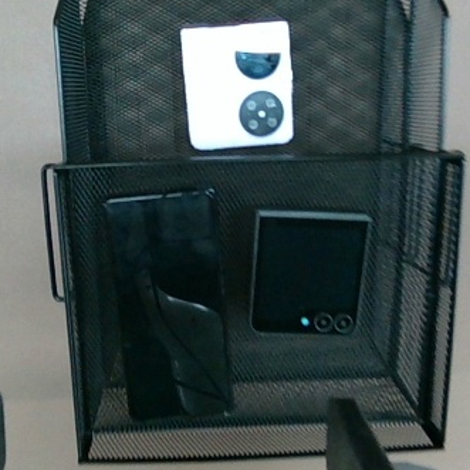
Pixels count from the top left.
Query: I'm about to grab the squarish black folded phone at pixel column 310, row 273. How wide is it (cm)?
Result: about 7.1 cm
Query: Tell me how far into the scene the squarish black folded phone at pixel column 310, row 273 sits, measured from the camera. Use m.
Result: about 0.357 m
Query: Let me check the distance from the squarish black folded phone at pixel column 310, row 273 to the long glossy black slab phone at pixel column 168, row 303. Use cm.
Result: about 9.4 cm
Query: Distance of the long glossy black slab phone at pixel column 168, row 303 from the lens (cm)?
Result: about 36.0 cm
